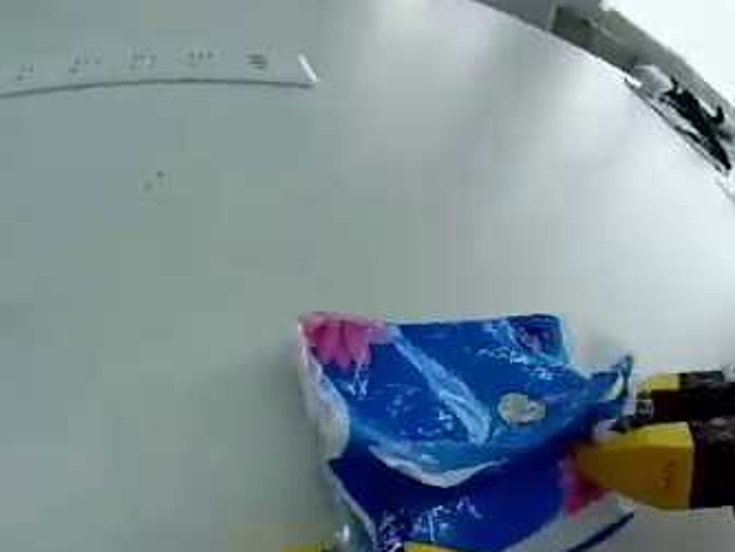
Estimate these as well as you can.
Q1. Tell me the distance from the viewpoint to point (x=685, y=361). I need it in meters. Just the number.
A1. 0.265

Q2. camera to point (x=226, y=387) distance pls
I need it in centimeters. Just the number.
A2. 15.0

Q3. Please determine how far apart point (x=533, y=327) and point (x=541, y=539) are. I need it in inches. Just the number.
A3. 3.7

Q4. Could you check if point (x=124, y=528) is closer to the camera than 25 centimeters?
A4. yes

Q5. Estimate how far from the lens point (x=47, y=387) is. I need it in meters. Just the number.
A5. 0.126

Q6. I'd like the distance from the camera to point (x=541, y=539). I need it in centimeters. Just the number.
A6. 14.3

